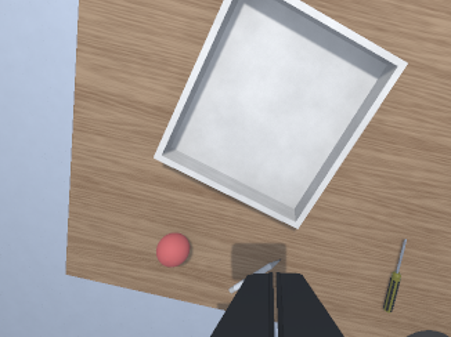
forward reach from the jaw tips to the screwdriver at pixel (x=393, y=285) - 0.243 meters
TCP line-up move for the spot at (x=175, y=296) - left 0.141 meters, then down 0.300 meters
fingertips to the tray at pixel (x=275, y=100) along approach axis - 0.265 meters
